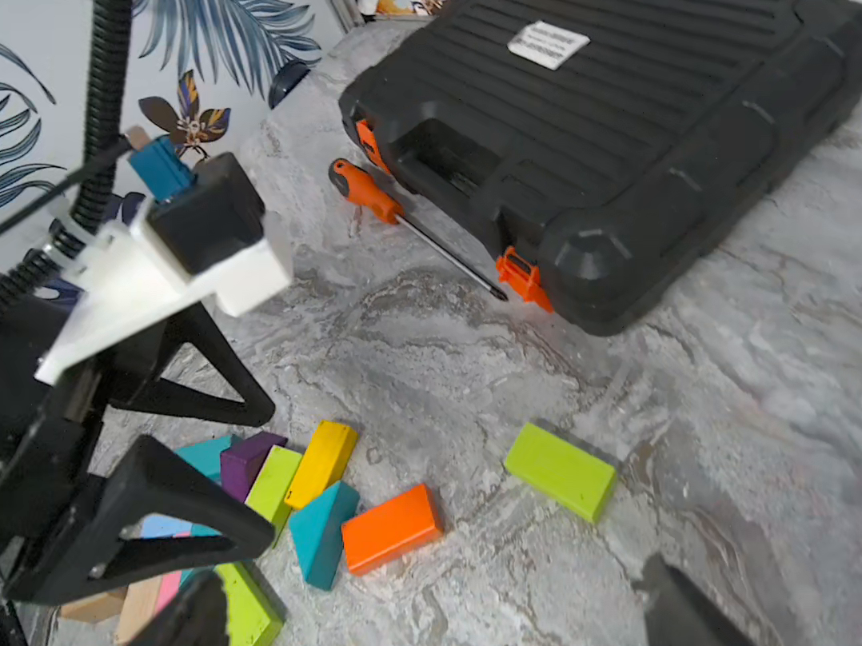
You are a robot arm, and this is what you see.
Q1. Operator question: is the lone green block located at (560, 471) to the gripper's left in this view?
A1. no

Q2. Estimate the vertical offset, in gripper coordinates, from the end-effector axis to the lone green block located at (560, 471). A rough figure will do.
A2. Move the gripper 14 cm down.

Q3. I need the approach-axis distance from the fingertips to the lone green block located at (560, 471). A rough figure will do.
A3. Close to 18 cm.

